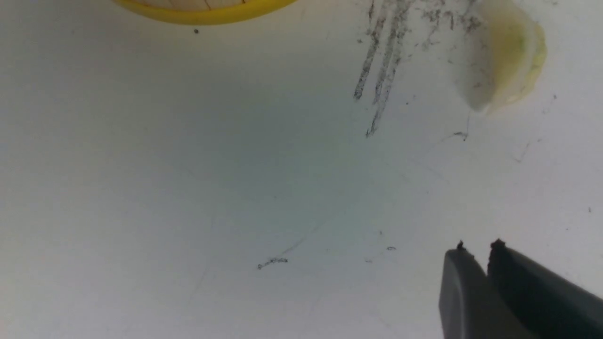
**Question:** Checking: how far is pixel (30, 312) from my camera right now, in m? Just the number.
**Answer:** 0.251

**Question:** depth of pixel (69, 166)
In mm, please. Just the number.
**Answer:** 260

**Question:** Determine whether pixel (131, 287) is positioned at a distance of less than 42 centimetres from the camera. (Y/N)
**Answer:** Y.

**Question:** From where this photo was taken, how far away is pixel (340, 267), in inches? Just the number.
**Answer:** 9.1

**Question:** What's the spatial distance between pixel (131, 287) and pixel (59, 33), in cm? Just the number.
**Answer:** 16.8

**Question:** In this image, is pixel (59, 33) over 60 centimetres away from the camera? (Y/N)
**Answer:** N.

